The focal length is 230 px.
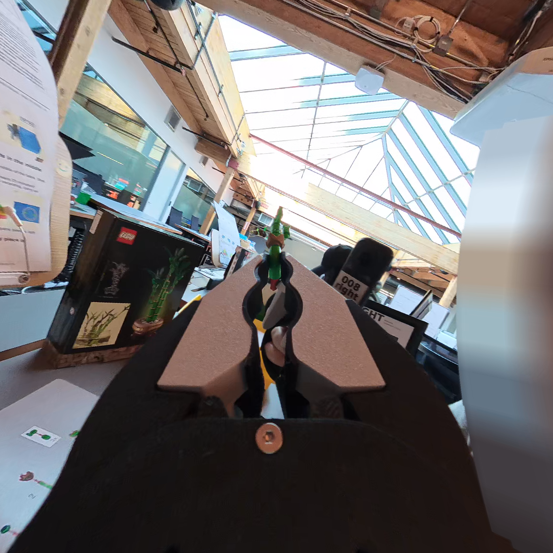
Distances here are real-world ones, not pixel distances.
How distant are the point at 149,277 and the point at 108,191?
5730 mm

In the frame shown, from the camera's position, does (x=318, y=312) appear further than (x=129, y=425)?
Yes

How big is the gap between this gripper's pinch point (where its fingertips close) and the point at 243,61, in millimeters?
6126

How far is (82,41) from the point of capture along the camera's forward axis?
2.178 metres

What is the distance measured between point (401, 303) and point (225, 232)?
10.083 feet

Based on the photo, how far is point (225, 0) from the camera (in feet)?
6.836

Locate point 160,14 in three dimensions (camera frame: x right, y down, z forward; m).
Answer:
(-1.676, -3.788, 3.355)

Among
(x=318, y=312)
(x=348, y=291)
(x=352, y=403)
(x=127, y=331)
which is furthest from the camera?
(x=127, y=331)

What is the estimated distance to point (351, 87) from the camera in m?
4.458

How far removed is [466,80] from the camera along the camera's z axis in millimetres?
1901

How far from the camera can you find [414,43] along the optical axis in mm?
1923

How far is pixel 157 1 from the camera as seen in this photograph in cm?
238.3

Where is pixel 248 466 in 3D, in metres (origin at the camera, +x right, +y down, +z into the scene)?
(-0.006, 0.038, 0.046)

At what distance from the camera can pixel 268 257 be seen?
140mm

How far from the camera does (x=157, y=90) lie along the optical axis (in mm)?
4784

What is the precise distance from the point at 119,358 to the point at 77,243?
1963 mm

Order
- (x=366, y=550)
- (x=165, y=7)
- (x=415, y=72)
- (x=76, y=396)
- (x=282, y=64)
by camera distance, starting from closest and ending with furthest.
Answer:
(x=366, y=550), (x=76, y=396), (x=415, y=72), (x=165, y=7), (x=282, y=64)

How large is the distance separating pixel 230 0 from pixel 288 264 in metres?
3.150

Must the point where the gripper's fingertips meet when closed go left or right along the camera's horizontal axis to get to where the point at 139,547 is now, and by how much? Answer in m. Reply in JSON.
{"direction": "left", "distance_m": 0.021}

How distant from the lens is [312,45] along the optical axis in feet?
6.929

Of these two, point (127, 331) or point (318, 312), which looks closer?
point (318, 312)

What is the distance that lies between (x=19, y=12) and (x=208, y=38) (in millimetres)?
4739

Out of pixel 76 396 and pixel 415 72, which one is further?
pixel 415 72

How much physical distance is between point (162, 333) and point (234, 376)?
3.1 cm

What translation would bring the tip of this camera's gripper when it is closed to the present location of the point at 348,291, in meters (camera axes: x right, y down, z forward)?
(0.090, 0.033, 0.133)

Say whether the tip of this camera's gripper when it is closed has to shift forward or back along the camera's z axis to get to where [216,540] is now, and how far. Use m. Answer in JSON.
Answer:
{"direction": "back", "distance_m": 0.115}

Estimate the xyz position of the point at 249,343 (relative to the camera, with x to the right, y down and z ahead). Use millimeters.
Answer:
(-9, 22, 77)
